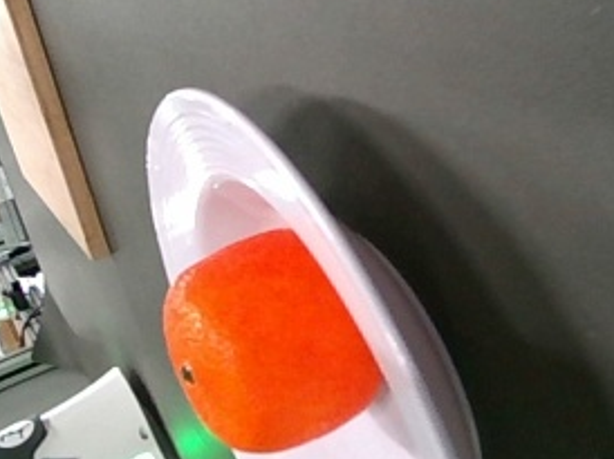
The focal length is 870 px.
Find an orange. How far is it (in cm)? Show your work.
Position in the image: (274, 368)
Opposite edges: (211, 255), (315, 438)
Size in pixels = √((315 − 211)² + (438 − 255)²) = 210 px
True size ≈ 6.4 cm
Depth = focal length × true size / size in pixels = 870 × 6.4 / 210 = 26.5 cm
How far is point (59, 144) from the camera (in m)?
0.66
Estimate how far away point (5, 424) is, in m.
1.25
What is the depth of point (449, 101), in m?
0.20
